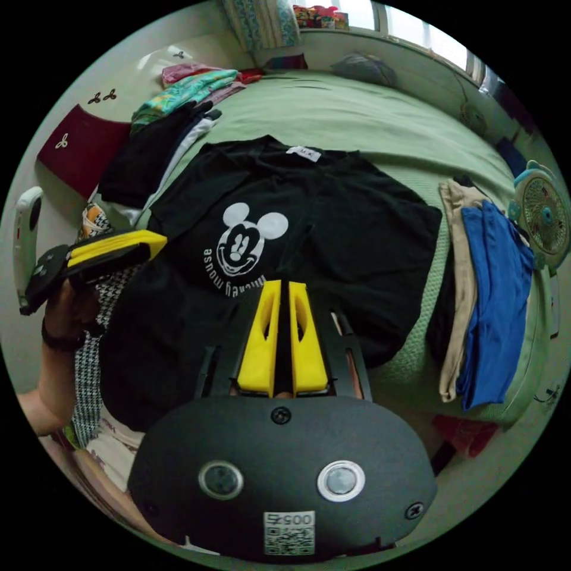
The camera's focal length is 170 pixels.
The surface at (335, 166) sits 9 in from the camera.
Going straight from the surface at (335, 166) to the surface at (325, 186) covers 2 in.
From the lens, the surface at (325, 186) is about 9 in away.
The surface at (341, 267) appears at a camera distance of 8 in.
